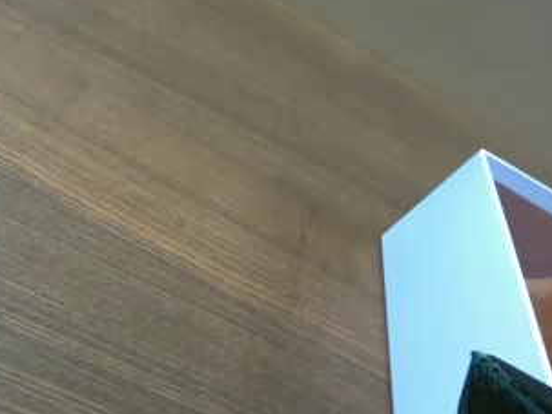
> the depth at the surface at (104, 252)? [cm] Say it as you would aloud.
twenty-eight centimetres
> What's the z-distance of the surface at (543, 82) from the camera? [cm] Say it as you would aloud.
sixty-four centimetres
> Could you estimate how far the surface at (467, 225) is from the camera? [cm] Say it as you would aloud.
thirty-four centimetres
